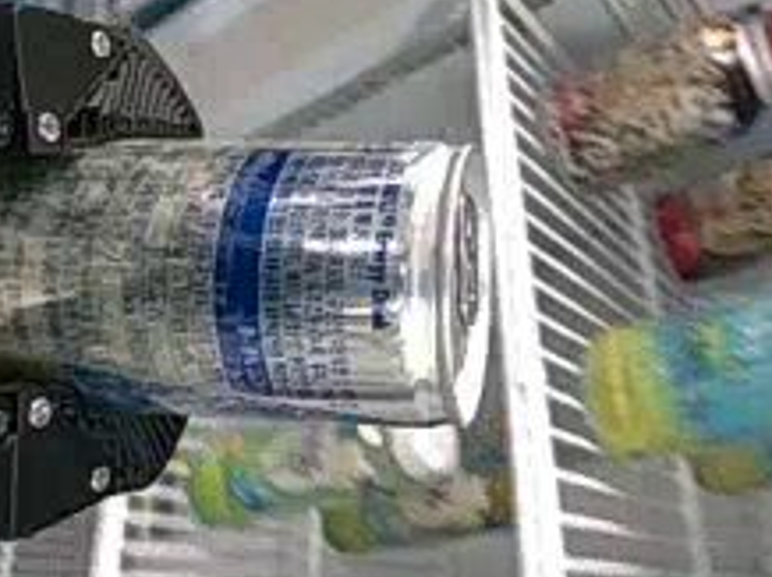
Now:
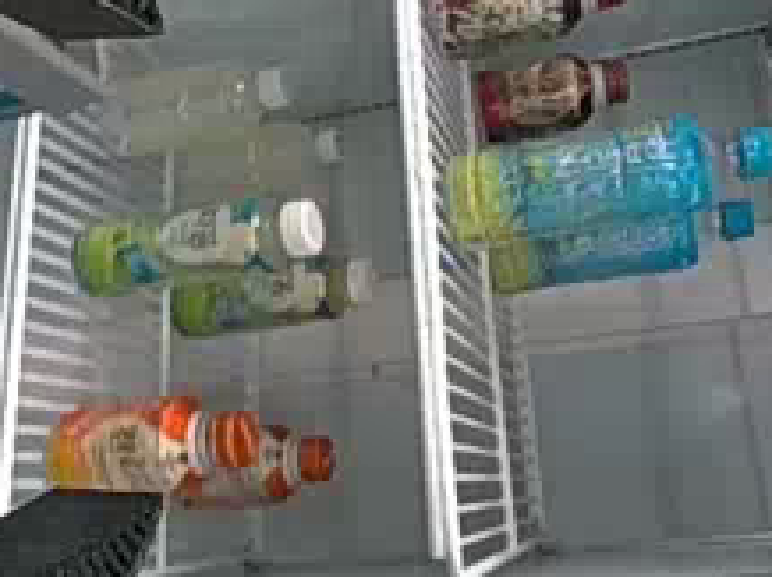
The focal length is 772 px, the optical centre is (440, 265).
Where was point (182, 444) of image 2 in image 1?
out of view
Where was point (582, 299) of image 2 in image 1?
out of view
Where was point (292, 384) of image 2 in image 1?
out of view
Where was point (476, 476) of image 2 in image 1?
out of view
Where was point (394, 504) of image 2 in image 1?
out of view
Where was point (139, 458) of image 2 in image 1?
out of view
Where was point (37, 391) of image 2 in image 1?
out of view
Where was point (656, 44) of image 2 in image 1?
out of view
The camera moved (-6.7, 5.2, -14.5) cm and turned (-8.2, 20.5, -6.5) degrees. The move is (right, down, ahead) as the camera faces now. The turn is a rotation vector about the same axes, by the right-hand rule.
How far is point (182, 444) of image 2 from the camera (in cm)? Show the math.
Match in image 1: out of view, so can't triangulate
Estimated depth ≈ 48.9 cm
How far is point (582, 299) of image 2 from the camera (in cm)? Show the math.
Match in image 1: out of view, so can't triangulate
Estimated depth ≈ 74.1 cm
